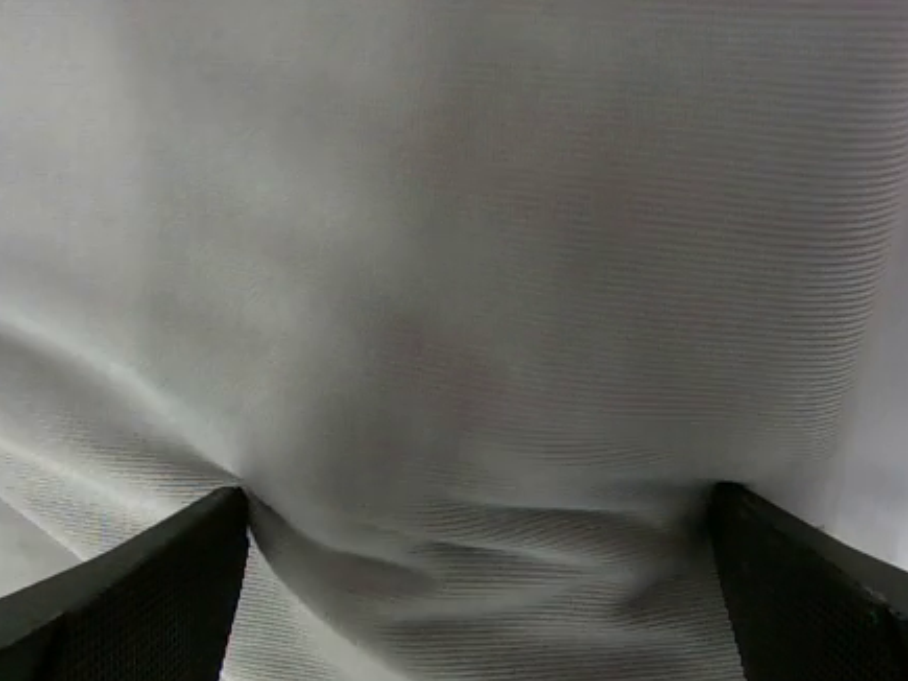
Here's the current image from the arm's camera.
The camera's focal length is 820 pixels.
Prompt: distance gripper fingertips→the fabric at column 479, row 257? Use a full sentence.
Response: The distance from the fingertips to the fabric at column 479, row 257 is 4.6 centimetres.

